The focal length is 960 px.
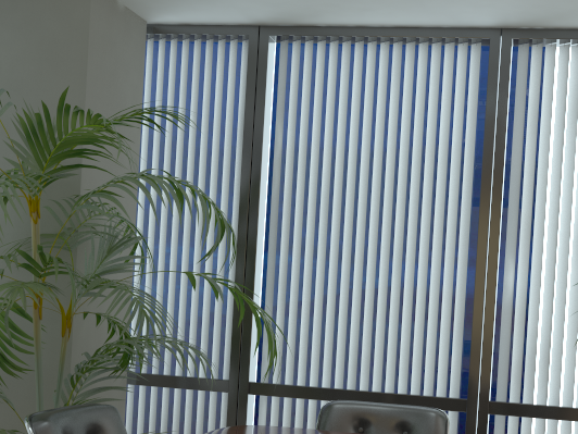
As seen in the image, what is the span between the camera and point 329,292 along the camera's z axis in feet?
20.0

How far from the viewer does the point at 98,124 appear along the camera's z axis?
432 centimetres

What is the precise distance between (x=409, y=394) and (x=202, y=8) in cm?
266

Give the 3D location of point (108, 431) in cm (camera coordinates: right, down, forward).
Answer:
(-76, 91, 404)

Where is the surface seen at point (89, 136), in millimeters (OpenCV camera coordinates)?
(-916, -365, 4546)

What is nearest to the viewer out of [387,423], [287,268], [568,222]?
[387,423]

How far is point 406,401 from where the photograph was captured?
582 cm

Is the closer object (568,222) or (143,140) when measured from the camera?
(568,222)

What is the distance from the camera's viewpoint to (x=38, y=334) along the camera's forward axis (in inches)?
175

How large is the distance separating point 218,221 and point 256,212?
1.80 m

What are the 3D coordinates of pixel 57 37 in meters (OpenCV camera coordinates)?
(-1.30, -1.00, 5.61)

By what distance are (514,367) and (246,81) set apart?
2498mm

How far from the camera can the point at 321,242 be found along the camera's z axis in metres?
6.13

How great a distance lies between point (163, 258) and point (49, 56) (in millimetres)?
1484

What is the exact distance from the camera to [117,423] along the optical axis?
4092 millimetres

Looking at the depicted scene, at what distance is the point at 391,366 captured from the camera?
19.5ft

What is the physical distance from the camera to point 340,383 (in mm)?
6005

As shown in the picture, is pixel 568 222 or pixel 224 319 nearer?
pixel 568 222

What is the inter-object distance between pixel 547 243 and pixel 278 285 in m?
1.72

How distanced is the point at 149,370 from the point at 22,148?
2095mm

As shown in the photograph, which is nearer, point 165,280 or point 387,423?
point 387,423

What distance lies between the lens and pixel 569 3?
528cm

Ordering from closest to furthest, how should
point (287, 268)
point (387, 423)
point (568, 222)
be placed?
point (387, 423) < point (568, 222) < point (287, 268)
